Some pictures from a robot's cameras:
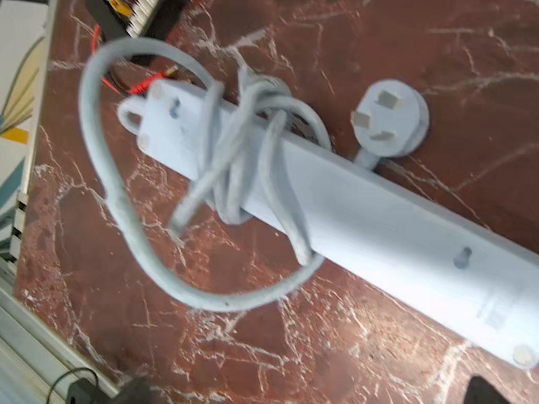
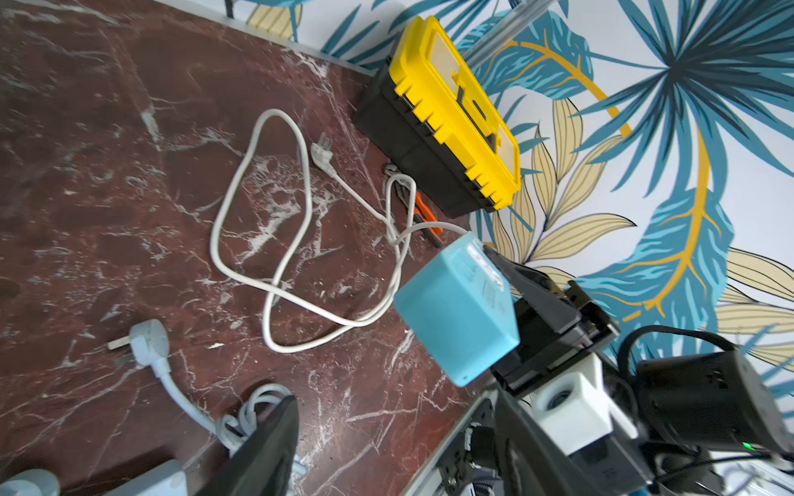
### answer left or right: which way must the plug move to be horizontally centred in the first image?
Left.

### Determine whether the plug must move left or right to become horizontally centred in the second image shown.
Right.

